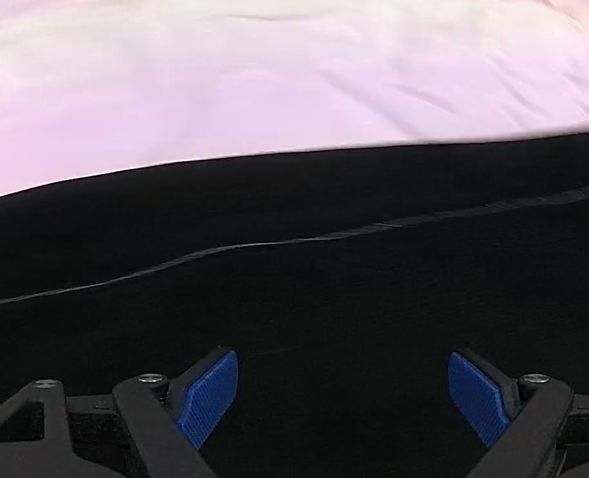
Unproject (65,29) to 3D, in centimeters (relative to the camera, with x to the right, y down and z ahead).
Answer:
(-23.5, -20.8, 40.8)

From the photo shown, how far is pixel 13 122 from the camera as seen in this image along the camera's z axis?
0.322m

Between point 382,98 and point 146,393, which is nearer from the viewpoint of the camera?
point 146,393

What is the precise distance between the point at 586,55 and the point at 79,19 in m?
0.564

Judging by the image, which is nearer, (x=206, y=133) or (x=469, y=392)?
(x=469, y=392)

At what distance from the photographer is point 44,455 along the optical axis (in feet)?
0.210

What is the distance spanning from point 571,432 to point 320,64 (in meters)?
0.365

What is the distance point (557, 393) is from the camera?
8.4cm

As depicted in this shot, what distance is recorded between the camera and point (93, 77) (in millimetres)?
359

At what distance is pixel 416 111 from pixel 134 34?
0.879 feet

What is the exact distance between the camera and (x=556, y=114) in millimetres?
361

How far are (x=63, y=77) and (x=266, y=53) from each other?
18.0 centimetres

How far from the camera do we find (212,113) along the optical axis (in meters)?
0.338

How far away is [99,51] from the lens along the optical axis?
1.259ft

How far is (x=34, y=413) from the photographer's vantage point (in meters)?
0.081

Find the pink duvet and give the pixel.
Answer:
[224,55]

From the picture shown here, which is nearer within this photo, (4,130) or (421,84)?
(4,130)

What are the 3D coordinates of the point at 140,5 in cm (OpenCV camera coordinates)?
(-16.4, -24.0, 43.4)

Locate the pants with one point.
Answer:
(315, 262)
